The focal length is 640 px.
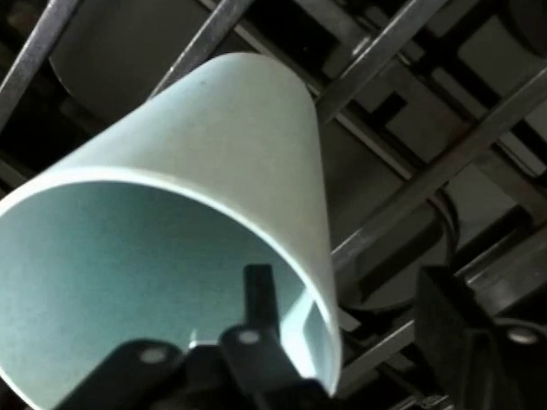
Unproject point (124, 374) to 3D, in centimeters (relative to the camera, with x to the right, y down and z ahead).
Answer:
(-2.6, 3.0, 11.0)

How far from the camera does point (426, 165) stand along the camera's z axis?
26.6 centimetres

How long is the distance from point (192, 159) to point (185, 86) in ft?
0.226

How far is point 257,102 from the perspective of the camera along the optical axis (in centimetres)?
19.4

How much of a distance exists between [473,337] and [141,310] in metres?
0.108

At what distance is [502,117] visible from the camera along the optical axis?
0.241 meters

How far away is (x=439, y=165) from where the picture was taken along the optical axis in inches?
10.26

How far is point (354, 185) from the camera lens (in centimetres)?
29.6

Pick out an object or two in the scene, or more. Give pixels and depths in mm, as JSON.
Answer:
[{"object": "cup", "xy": [227, 145], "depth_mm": 153}]

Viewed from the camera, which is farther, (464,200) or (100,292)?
(464,200)

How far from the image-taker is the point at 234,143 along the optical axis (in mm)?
157

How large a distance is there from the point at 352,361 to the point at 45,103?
20.0 cm

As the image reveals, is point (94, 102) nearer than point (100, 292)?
No

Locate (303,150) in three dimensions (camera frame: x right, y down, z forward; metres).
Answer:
(0.009, -0.016, 0.189)

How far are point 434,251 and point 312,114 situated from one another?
0.113 metres

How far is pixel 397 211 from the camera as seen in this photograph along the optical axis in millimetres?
276

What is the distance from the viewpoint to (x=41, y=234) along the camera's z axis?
0.169 metres

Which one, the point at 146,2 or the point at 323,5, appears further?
the point at 146,2
